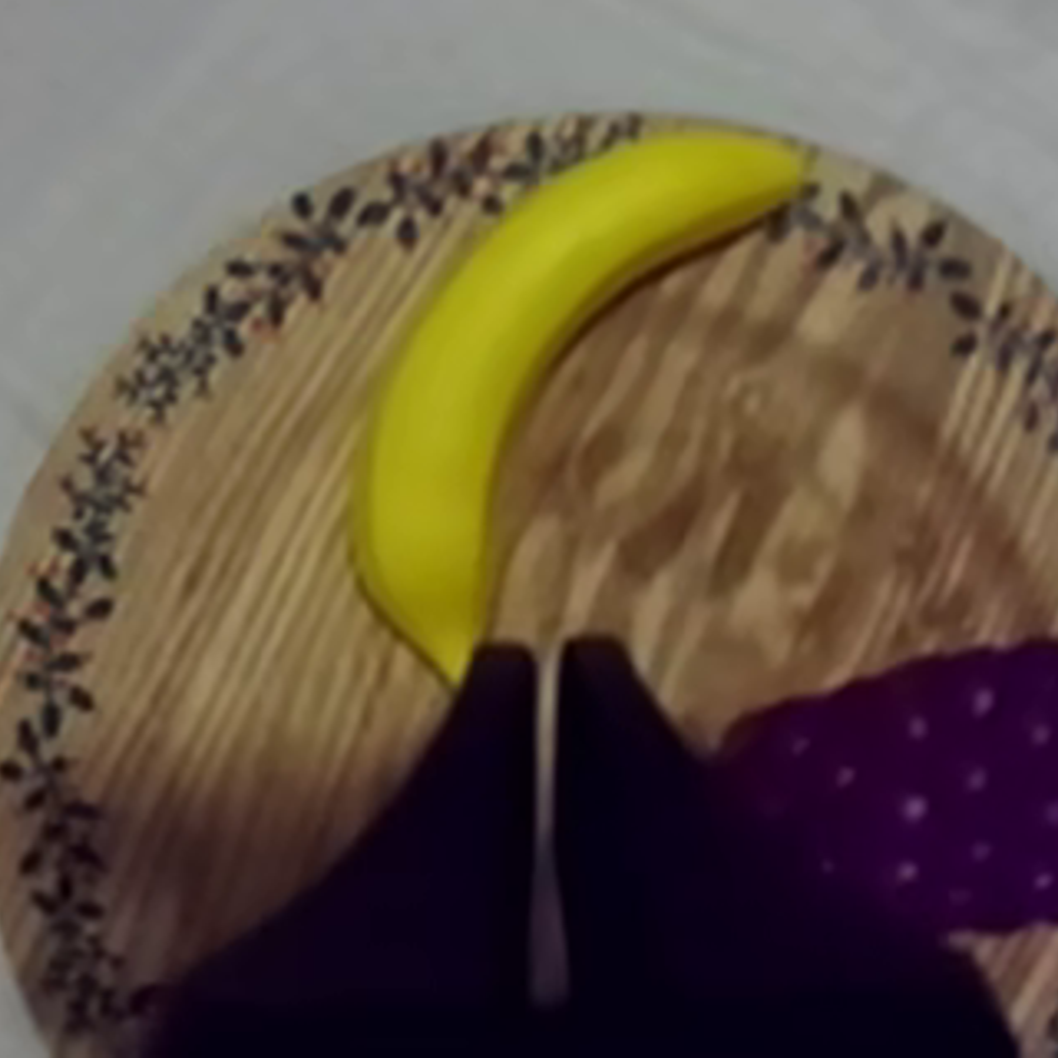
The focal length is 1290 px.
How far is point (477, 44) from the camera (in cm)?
36.4
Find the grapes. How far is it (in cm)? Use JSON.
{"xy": [973, 795], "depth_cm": 25.6}
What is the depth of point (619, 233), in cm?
30.2
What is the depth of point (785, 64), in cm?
35.6
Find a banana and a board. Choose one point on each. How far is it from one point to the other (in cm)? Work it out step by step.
Banana: pixel (507, 362), depth ≈ 30.0 cm
Board: pixel (160, 679), depth ≈ 31.2 cm
Offset across the image ≈ 11.8 cm
Depth offset = 31.2 − 30.0 = 1.2 cm
Total distance = √(offset across the image² + depth offset²) = √(11.8² + 1.2²) = 11.9 cm
